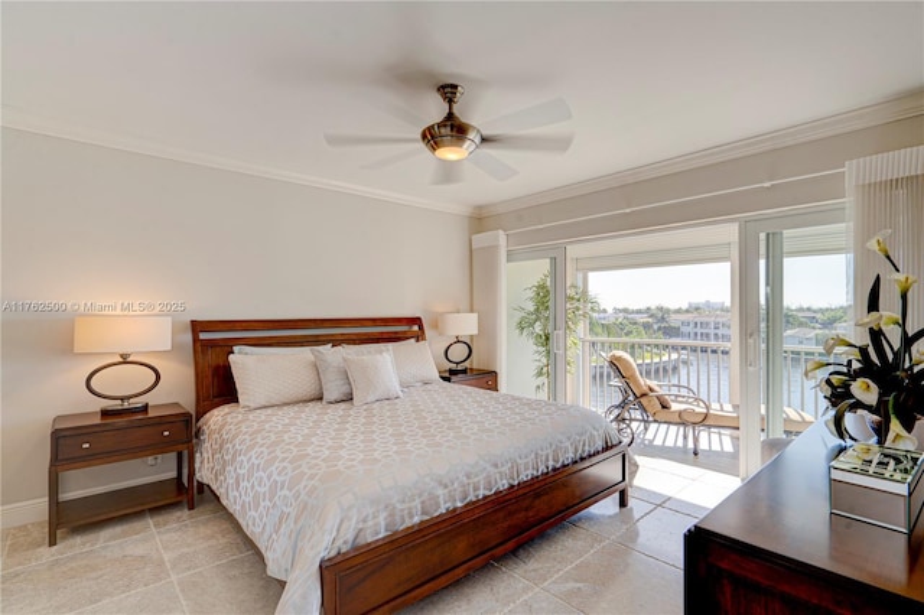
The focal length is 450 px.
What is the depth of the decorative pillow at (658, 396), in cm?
434.0
